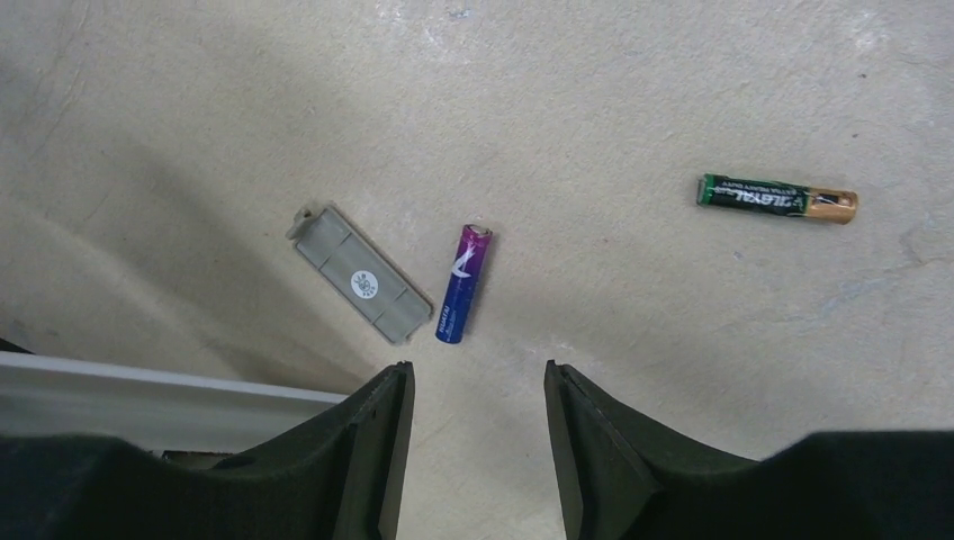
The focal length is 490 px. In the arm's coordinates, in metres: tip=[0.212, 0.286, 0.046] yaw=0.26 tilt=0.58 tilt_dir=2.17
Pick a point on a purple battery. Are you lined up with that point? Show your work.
Purple battery: at (464, 281)
Spot straight below the gripper: (500, 323)
Gap right in the picture ≈ -0.011 m
Gap up in the picture ≈ 0.018 m
Picture right, in the arm's axes = (cos(yaw), sin(yaw)) = (cos(0.26), sin(0.26)) = (0.966, 0.257)
Picture up, in the arm's axes = (-sin(yaw), cos(yaw)) = (-0.257, 0.966)
Move = gap right × picture right + gap up × picture up = -0.011 × (0.966, 0.257) + 0.018 × (-0.257, 0.966) = (-0.015, 0.015) m
Target = tip + move = (0.212, 0.286) + (-0.015, 0.015) = (0.197, 0.301) m
Length of the move = √((-0.015)² + 0.015²) = 0.021 m
Lined up (within 0.02 m)? 0.021 ≥ 0.02, so no
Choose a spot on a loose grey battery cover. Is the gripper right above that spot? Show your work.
Loose grey battery cover: at (360, 287)
Spot straight below the gripper: (500, 323)
Gap right in the picture ≈ -0.054 m
Gap up in the picture ≈ 0.011 m
Picture right, in the arm's axes = (cos(yaw), sin(yaw)) = (cos(0.26), sin(0.26)) = (0.966, 0.257)
Picture up, in the arm's axes = (-sin(yaw), cos(yaw)) = (-0.257, 0.966)
Move = gap right × picture right + gap up × picture up = -0.054 × (0.966, 0.257) + 0.011 × (-0.257, 0.966) = (-0.055, -0.003) m
Target = tip + move = (0.212, 0.286) + (-0.055, -0.003) = (0.157, 0.283) m
Length of the move = √((-0.055)² + (-0.003)²) = 0.055 m
Lined up (within 0.02 m)? 0.055 ≥ 0.02, so no
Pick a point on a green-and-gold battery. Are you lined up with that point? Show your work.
Green-and-gold battery: at (776, 197)
Spot straight below the gripper: (500, 323)
Gap right in the picture ≈ 0.083 m
Gap up in the picture ≈ 0.049 m
Picture right, in the arm's axes = (cos(yaw), sin(yaw)) = (cos(0.26), sin(0.26)) = (0.966, 0.257)
Picture up, in the arm's axes = (-sin(yaw), cos(yaw)) = (-0.257, 0.966)
Move = gap right × picture right + gap up × picture up = 0.083 × (0.966, 0.257) + 0.049 × (-0.257, 0.966) = (0.068, 0.069) m
Target = tip + move = (0.212, 0.286) + (0.068, 0.069) = (0.280, 0.355) m
Length of the move = √(0.068² + 0.069²) = 0.097 m
Lined up (within 0.02 m)? 0.097 ≥ 0.02, so no
